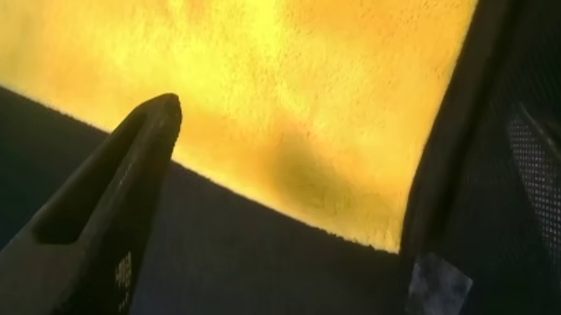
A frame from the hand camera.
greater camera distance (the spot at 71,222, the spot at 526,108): the spot at 526,108
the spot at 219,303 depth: 7.9 in
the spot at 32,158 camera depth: 9.3 in
